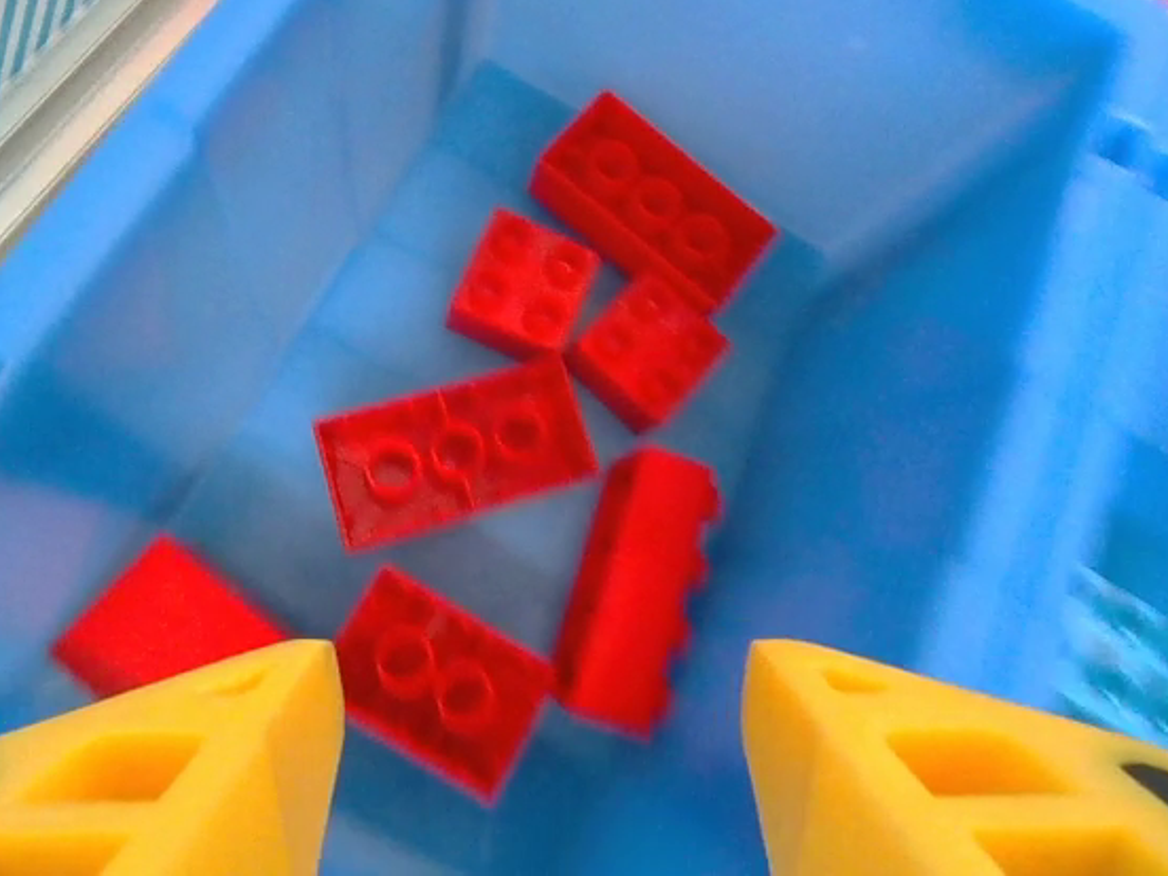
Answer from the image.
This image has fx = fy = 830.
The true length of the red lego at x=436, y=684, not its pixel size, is 47 mm.
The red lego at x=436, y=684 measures 32 mm across.
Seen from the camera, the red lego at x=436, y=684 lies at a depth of 184 mm.
